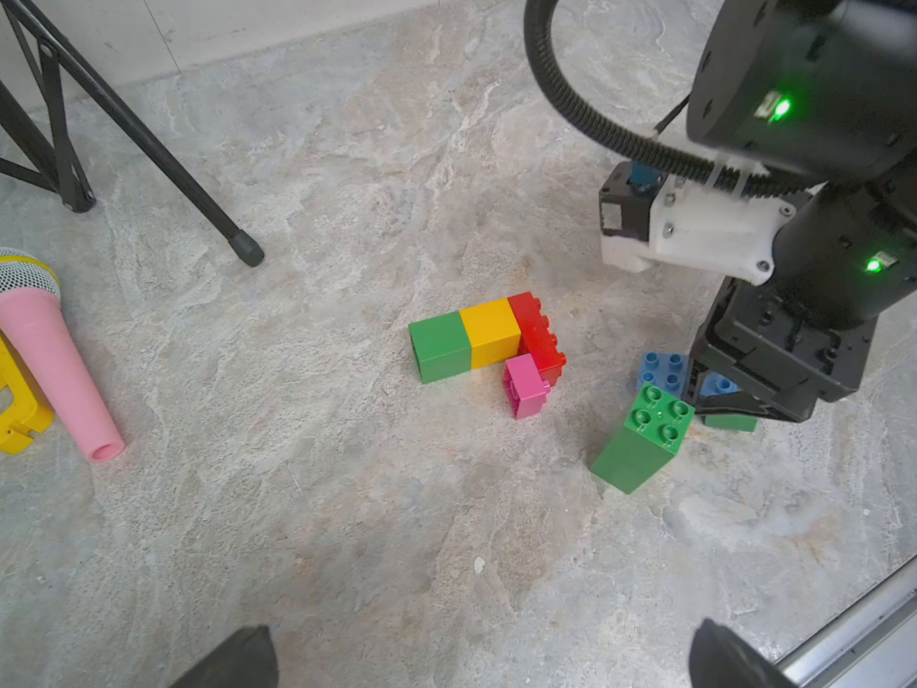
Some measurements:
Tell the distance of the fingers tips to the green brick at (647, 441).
6.9 in
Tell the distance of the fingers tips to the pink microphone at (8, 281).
16.2 in
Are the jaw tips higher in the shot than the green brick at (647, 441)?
no
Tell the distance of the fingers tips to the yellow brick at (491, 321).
9.7 in
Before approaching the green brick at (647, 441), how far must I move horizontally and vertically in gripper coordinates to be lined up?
right by 3.5 in, down by 1.8 in
